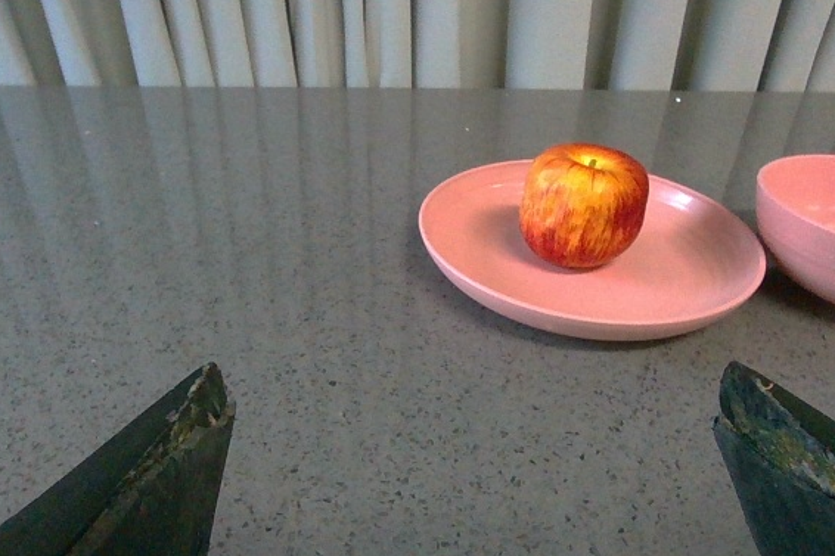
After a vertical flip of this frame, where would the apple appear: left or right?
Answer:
Right
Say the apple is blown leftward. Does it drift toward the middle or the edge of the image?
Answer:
The middle
